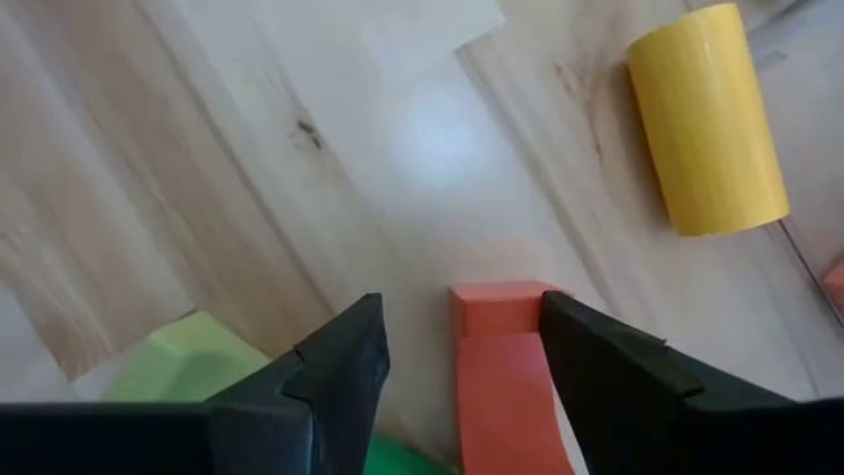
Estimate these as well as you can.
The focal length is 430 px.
Is the straight-line distance between the gripper's fingertips and the light green block at 186,360 at most 1 in? Answer in JSON.
Answer:
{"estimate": false}
Seen in this image, does the gripper lie right or left of the orange-red block at 508,375? Answer in JSON.
Answer:
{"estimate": "left"}
Is the yellow cylinder to the right or left of the gripper in the image? Answer in JSON.
Answer:
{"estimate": "right"}
Take the yellow cylinder as the reference point: in the frame, is the light green block at 186,360 up or down from it? Answer in JSON.
Answer:
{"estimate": "down"}
with the orange-red block at 508,375 as reference, is the yellow cylinder up or down in the image
Answer in JSON.
Answer:
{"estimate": "up"}
